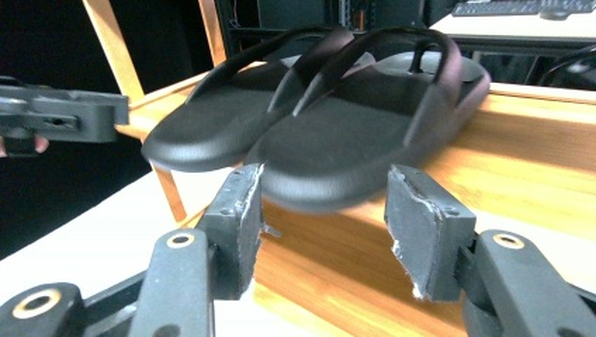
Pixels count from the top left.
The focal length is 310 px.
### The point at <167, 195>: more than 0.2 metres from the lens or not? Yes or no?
Yes

